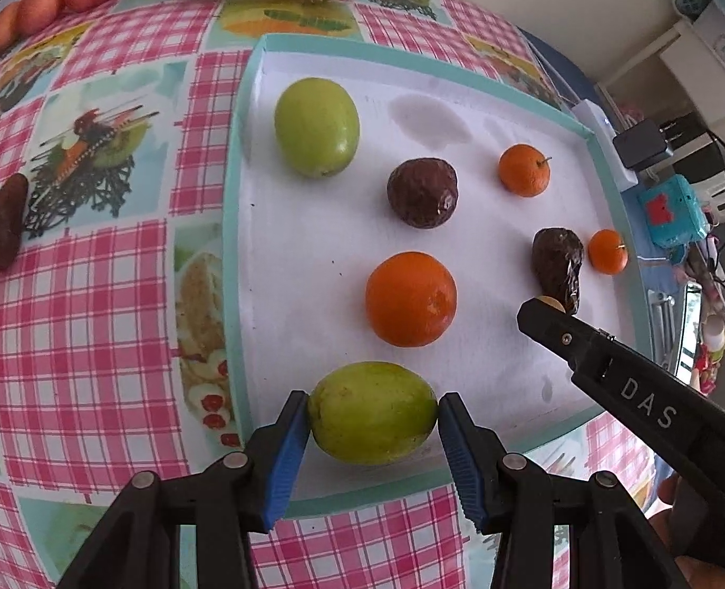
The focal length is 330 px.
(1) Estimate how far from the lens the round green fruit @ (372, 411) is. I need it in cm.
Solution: 9.9 centimeters.
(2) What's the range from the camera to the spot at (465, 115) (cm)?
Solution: 20.0 centimeters from the camera.
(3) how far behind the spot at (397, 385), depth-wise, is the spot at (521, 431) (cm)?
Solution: My estimate is 5.4 centimeters.
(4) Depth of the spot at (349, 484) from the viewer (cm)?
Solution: That's 12.6 centimeters.
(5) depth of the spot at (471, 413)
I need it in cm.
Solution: It's about 15.4 centimeters away.
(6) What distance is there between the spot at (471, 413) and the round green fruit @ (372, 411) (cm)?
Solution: Best guess: 8.0 centimeters.
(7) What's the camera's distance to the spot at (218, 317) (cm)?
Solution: The camera is 12.9 centimeters from the spot at (218, 317).
